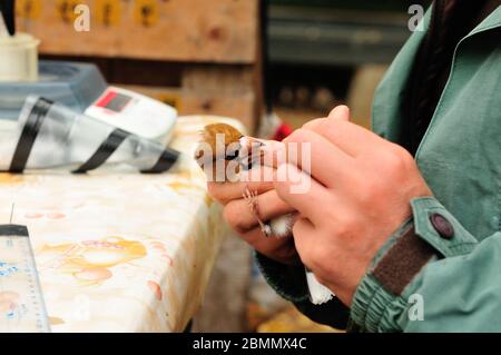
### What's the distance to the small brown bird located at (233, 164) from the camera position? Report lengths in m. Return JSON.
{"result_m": 0.764}

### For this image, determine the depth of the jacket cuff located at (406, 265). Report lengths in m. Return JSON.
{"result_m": 0.671}

